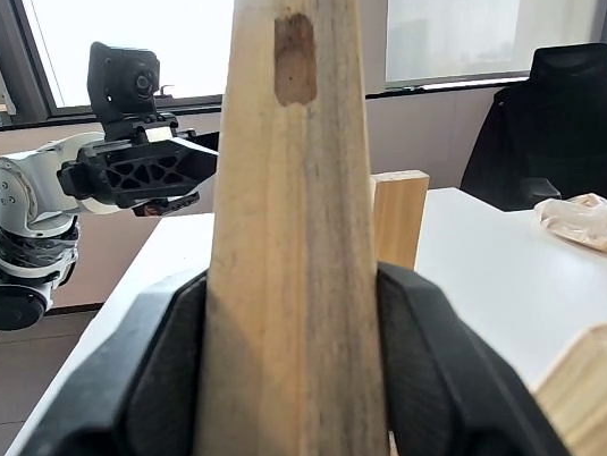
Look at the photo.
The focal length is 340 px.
deeper object, the surface at (399, 369) vs the surface at (278, 121):
the surface at (278, 121)
depth of the surface at (371, 368):
7.5 centimeters
the surface at (199, 357) or the surface at (180, 194) nearer camera:
the surface at (199, 357)
depth of the surface at (325, 116):
9.6 centimeters
Distance (the surface at (278, 121), the surface at (180, 194)):
13.4 centimeters
spatial distance the surface at (199, 357) to the surface at (325, 116):
6.9 centimeters
depth of the surface at (187, 180):
20.1 centimeters
